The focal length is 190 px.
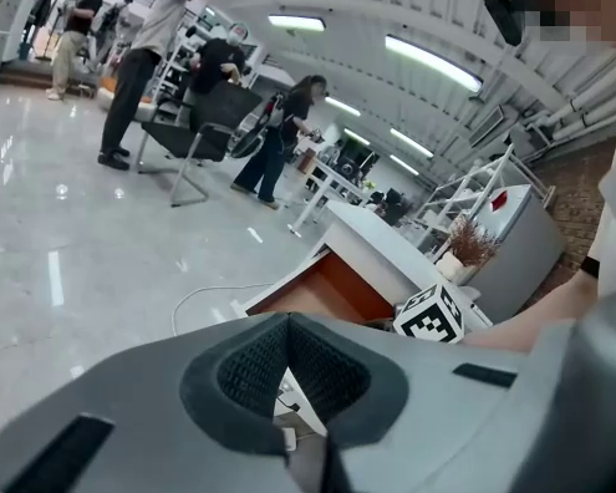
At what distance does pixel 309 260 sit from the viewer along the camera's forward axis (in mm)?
454

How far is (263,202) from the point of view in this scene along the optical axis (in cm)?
217.4

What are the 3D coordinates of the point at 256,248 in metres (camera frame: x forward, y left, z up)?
(1.413, 0.389, -0.019)

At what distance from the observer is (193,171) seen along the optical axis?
1.670 m

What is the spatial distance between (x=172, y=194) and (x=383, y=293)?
4.237ft

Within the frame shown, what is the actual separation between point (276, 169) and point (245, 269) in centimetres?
127.0

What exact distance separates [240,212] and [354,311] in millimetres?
1468

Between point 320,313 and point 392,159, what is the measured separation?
5.316 m

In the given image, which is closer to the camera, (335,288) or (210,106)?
(335,288)

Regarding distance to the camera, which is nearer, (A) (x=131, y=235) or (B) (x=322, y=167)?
(A) (x=131, y=235)

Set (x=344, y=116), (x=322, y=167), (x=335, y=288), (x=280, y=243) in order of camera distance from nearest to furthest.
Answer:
(x=335, y=288) < (x=280, y=243) < (x=322, y=167) < (x=344, y=116)

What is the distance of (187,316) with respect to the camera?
0.694 metres

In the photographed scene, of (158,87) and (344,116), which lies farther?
(344,116)

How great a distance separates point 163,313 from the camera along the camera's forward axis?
629mm

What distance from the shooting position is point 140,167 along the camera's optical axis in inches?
42.98

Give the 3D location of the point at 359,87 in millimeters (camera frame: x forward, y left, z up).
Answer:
(3405, -1283, 3578)

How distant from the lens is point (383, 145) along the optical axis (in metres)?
4.444

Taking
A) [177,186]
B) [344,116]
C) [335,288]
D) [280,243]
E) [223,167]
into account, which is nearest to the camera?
[335,288]

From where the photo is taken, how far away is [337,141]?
472.4 cm

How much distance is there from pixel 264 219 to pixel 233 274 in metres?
0.924

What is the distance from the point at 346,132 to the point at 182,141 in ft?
15.691

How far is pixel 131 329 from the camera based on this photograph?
0.493 metres

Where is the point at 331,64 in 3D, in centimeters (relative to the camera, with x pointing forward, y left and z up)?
(297.7, -63.4, 388.5)
